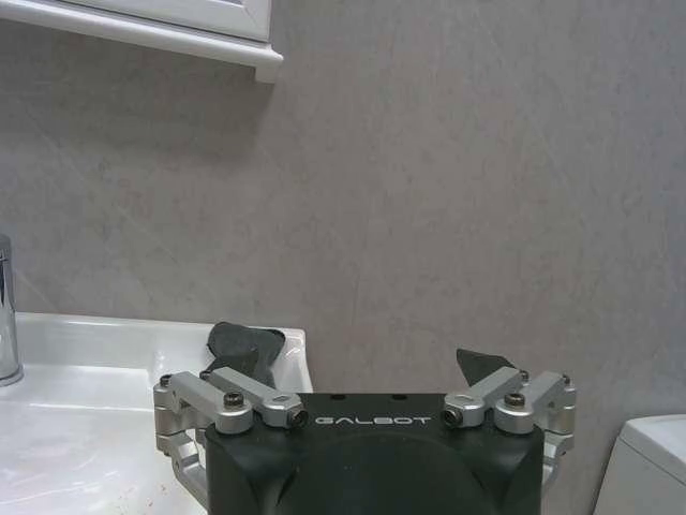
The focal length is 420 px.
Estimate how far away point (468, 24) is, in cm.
62.5
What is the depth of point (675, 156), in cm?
74.0
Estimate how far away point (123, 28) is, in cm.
44.9
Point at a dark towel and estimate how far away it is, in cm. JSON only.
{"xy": [241, 340], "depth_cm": 58.9}
